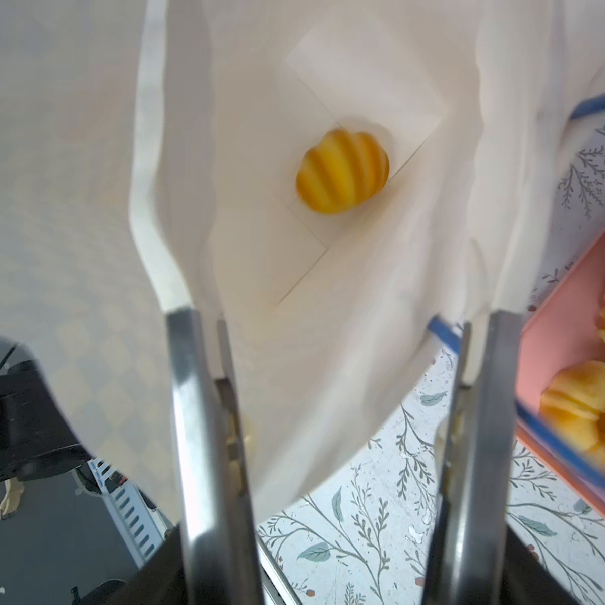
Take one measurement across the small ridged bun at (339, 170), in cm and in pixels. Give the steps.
Actual span ≈ 5.4 cm
Opposite edges: (316, 145), (368, 200)
Span in pixels = √((368 - 316)² + (200 - 145)²) = 76 px
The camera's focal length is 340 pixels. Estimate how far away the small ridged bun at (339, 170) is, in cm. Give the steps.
Depth = focal length · actual span / span in pixels = 340 · 5.4 / 76 = 24.2 cm
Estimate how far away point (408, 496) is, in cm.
30.8
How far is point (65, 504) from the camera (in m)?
0.403
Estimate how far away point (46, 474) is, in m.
0.288
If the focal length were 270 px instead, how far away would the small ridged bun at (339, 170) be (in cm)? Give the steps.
Depth = focal length · actual span / span in pixels = 270 · 5.4 / 76 = 19.2 cm
